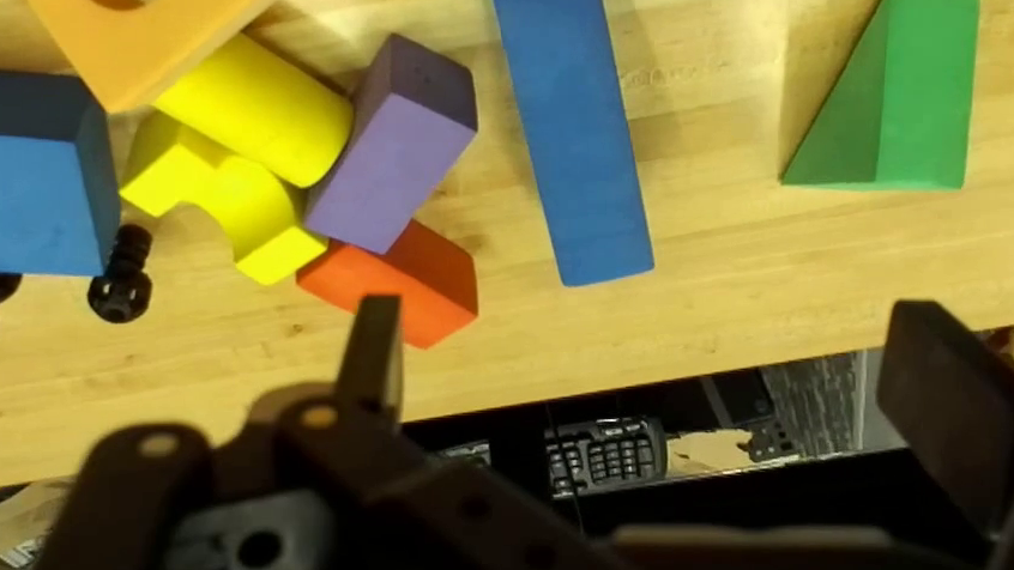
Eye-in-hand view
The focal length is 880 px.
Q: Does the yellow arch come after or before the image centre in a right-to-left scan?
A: After
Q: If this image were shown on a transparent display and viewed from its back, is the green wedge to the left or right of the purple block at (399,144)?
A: Left
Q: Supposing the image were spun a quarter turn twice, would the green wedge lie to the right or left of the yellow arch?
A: Left
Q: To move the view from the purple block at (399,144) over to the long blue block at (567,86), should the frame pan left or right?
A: Right
